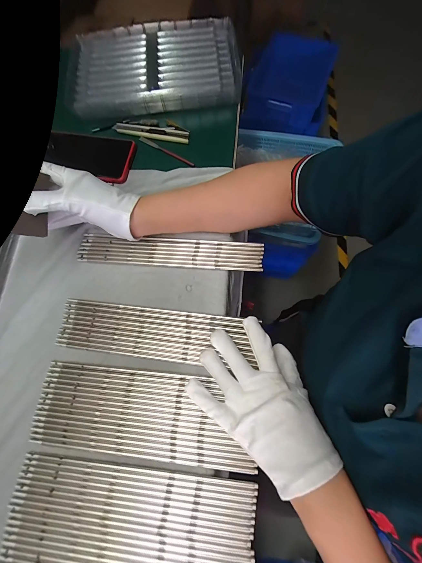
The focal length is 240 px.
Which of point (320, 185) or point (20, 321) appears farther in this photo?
point (20, 321)

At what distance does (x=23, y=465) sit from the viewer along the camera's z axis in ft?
0.867

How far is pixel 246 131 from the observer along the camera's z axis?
720 millimetres

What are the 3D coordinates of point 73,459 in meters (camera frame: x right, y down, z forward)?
(-0.154, 0.199, 0.265)

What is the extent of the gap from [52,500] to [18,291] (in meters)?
0.245

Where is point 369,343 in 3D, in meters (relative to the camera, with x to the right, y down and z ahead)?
(0.129, 0.051, 0.193)

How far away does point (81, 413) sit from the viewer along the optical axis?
276 mm

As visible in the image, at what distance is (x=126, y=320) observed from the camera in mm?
303

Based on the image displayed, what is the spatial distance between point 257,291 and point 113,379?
0.866 m

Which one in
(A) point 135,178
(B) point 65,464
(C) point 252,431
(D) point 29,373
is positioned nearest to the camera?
(C) point 252,431

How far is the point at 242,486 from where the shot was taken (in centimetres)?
24.8

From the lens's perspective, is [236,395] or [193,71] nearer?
[236,395]

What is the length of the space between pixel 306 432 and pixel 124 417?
7.70 inches

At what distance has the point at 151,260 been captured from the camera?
1.064 ft

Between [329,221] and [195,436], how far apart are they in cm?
27.6

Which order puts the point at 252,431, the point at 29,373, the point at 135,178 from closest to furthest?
the point at 252,431 → the point at 29,373 → the point at 135,178

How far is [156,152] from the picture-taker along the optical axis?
37.5 centimetres

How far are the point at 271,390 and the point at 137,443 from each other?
161mm

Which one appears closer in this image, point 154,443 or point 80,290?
point 154,443

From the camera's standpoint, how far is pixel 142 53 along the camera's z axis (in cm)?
39.4

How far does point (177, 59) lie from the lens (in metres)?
0.391

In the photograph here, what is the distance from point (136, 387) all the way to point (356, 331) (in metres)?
0.241

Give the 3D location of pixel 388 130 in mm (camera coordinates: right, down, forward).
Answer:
(144, -122, 192)
